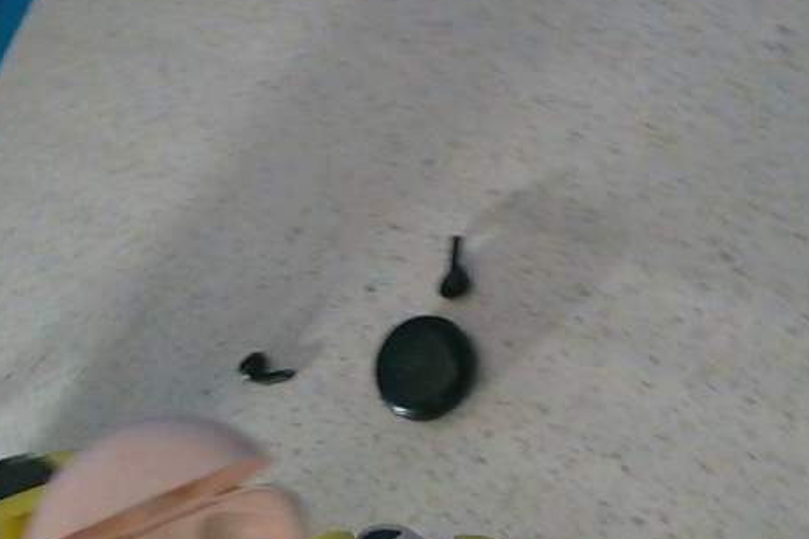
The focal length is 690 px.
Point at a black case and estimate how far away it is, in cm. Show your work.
Position in the image: (423, 364)
Edge pixels: (424, 316), (424, 420)
Apparent size = 420 - 316 = 104 px
True size ≈ 4.7 cm
Distance from the camera = focal length * true size / apparent size = 690 * 4.7 / 104 = 31.2 cm
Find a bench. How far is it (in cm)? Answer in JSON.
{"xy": [713, 153], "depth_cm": 29.6}
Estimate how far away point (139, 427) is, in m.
0.13
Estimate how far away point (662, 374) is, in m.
0.28
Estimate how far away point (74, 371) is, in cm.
44.6
